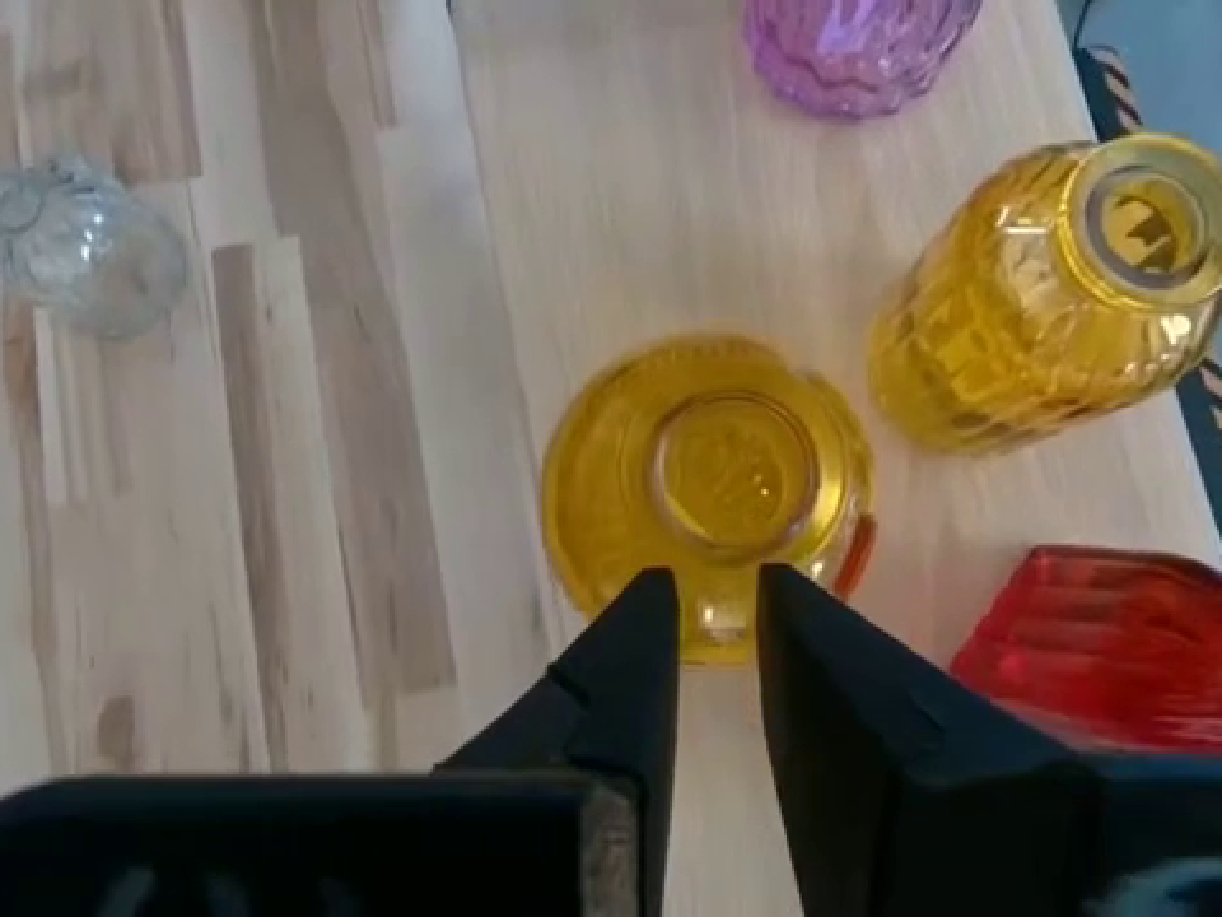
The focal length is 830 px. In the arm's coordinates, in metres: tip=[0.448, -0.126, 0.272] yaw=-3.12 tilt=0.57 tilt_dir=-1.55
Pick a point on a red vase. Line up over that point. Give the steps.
Red vase: at (1146, 655)
Where the gripper would land: (663, 630)
Gap right in the image ≈ 0.097 m
Gap up in the image ≈ -0.008 m
Image right, in the arm's axes = (cos(yaw), sin(yaw)) = (cos(-3.12), sin(-3.12)) = (-1.000, -0.022)
Image up, in the arm's axes = (-sin(yaw), cos(yaw)) = (0.022, -1.000)
Move = gap right × image right + gap up × image up = 0.097 × (-1.000, -0.022) + (-0.008) × (0.022, -1.000) = (-0.097, 0.006) m
Goal = tip + move = (0.448, -0.126) + (-0.097, 0.006) = (0.351, -0.120) m
Length of the move = √((-0.097)² + 0.006²) = 0.097 m
Lined up to begin with (within 0.02 m)? 0.097 ≥ 0.02, so no
